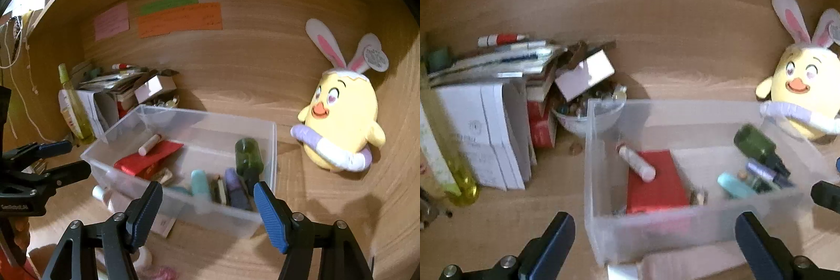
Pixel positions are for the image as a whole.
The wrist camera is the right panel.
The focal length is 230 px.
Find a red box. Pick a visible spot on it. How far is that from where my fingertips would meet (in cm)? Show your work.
Where the fingertips would meet: pixel (655, 213), depth ≈ 13.1 cm
Red box: pixel (655, 181), depth ≈ 23.4 cm
Forward = object depth - fingertip depth = 23.4 - 13.1 = 10.3 cm
Right of the fingertips ≈ 0.1 cm
Down from the fingertips ≈ -0.7 cm
Distance = √(forward² + right² + down²) = √(10.3² + 0.1² + (-0.7)²) = 10.3 cm
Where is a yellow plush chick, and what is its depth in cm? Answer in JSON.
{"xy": [808, 88], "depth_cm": 31.1}
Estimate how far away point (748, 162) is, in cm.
28.6
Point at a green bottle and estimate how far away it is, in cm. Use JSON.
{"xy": [756, 142], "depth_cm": 29.2}
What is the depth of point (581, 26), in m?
0.289
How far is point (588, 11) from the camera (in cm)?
27.7
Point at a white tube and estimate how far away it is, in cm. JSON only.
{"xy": [655, 271], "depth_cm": 17.9}
